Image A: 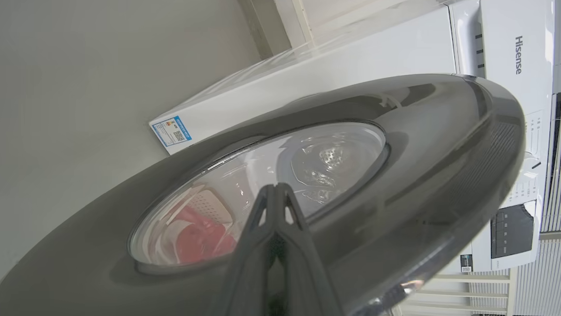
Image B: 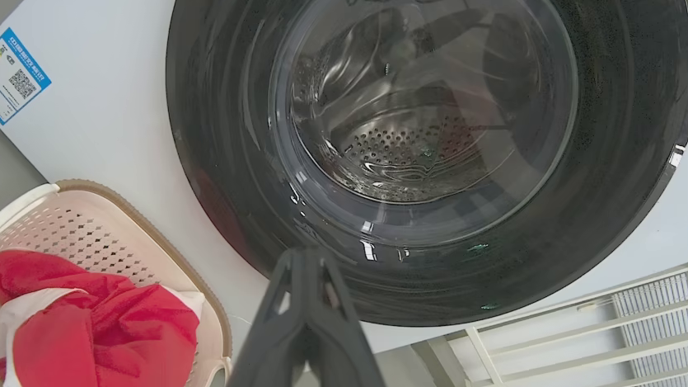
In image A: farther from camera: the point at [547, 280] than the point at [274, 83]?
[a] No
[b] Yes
b
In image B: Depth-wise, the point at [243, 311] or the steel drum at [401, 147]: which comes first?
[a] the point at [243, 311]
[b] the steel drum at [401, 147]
b
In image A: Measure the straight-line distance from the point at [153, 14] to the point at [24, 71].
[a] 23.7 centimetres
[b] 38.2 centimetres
b
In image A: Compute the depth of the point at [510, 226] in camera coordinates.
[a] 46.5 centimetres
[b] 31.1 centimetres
a
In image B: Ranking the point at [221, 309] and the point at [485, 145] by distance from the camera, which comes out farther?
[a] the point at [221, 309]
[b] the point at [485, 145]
a
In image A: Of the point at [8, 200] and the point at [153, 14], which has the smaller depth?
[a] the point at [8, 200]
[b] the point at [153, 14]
a
